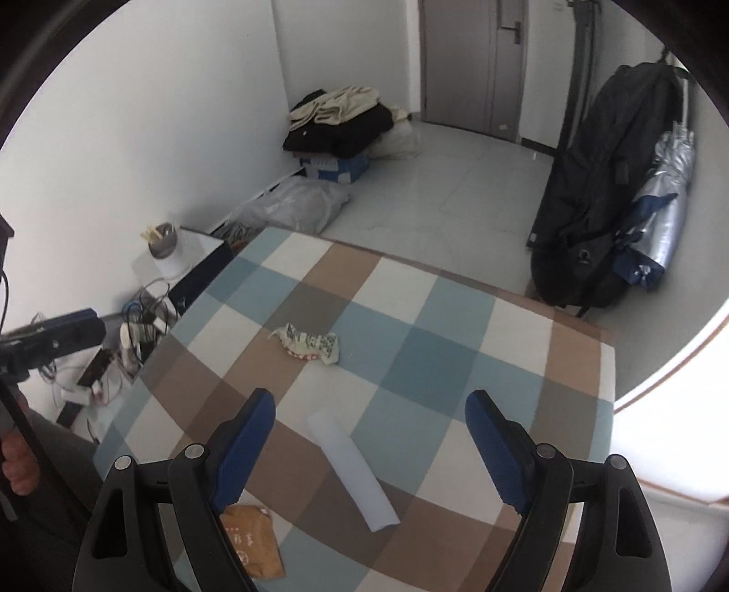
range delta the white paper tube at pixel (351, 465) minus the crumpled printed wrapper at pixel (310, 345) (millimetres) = -49
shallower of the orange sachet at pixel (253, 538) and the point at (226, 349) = orange sachet at pixel (253, 538)
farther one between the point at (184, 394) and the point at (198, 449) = point at (184, 394)
